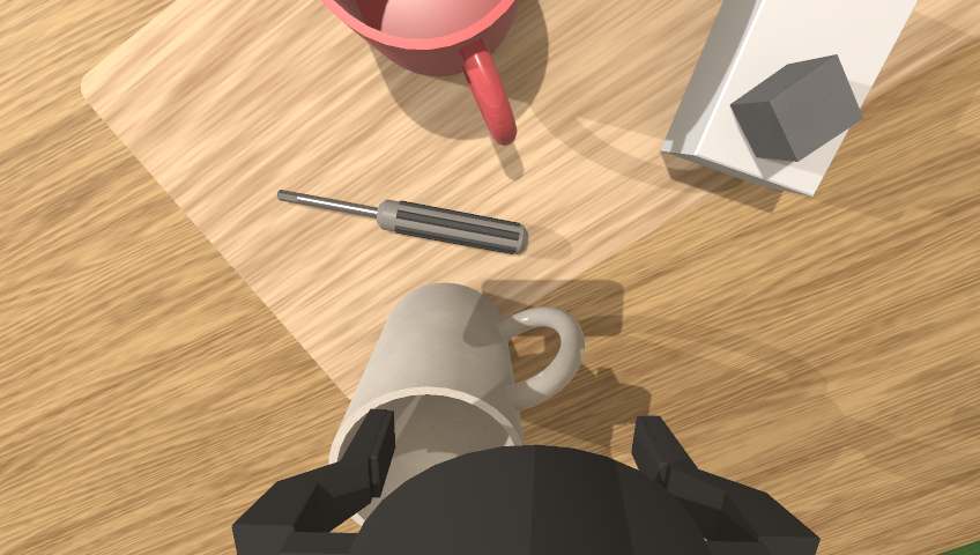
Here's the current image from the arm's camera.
Q: How far from the tips of my gripper is the mug at pixel <457, 363>?
1. 2.2 cm
2. 3.5 cm
A: 2.
Q: Euclidean distance, fingertips → the screwdriver at pixel <429, 222>?
1. 11.5 cm
2. 5.8 cm
A: 1.
Q: Which way should I jog the tool to line it up with the cube at pixel <797, 109>, left or right?
1. left
2. right
A: 2.
Q: Tell me the sideways offset of the box at pixel <759, 53> relative to the end effector.
1. left 10.2 cm
2. right 10.2 cm
A: 2.
Q: Work out how the tool tip must move in its own frame to touch the spot at <194, 504>.
1. left 20.1 cm, down 13.9 cm and forward 10.8 cm
2. left 20.1 cm, up 13.9 cm and forward 10.8 cm
3. right 20.1 cm, down 13.9 cm and forward 10.8 cm
4. right 20.1 cm, up 13.9 cm and forward 10.8 cm
A: 1.
Q: Along the line the hand is pointing, how far ahead of the fingertips does the box at pixel <759, 53> lie?
1. 16.3 cm
2. 11.4 cm
3. 23.5 cm
4. 7.9 cm
A: 4.
